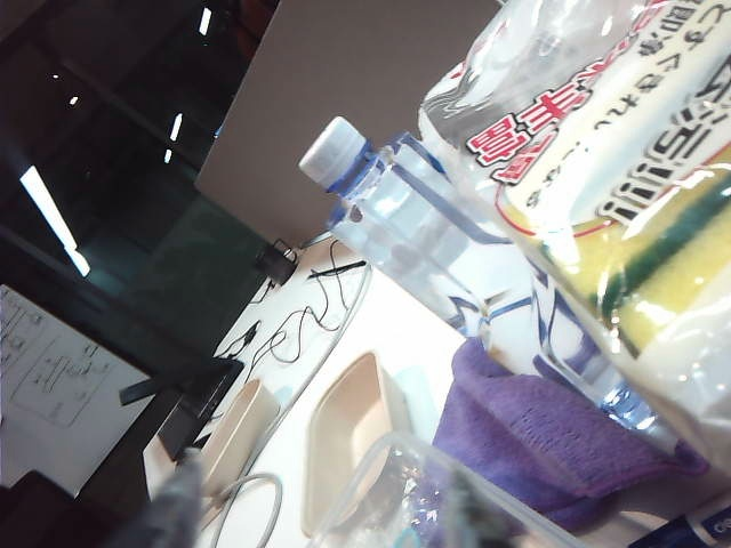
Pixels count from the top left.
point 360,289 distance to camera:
33.1 inches
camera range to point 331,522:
15.1 inches
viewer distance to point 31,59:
120.7 inches
